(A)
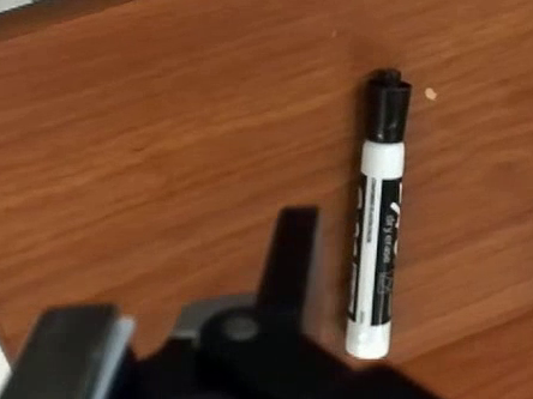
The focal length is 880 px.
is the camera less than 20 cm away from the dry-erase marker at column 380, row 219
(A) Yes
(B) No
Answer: (B)
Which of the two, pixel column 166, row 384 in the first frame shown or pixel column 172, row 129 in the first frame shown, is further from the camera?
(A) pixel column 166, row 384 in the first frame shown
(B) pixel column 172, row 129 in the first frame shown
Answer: (B)
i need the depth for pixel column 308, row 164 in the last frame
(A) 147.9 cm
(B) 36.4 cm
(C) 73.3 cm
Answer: (B)
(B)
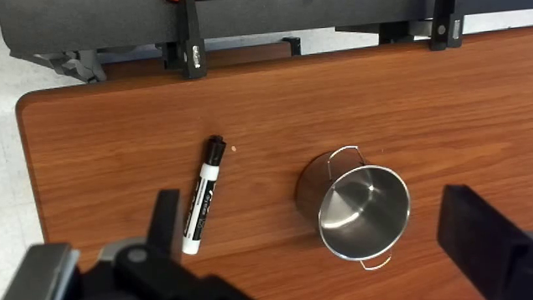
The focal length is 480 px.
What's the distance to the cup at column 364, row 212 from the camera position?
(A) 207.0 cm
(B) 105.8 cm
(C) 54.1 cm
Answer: (C)
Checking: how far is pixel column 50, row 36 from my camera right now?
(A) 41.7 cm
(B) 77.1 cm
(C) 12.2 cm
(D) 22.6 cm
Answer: (A)
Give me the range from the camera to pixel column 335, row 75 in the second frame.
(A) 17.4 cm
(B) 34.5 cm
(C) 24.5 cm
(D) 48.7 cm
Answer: (D)
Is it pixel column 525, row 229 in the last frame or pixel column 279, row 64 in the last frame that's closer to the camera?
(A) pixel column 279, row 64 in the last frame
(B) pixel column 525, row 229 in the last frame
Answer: (A)
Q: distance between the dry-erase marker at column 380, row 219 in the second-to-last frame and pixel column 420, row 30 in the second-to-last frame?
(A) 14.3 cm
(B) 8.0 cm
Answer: (B)
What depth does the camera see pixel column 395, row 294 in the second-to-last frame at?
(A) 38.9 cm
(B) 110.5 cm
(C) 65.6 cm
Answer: (A)
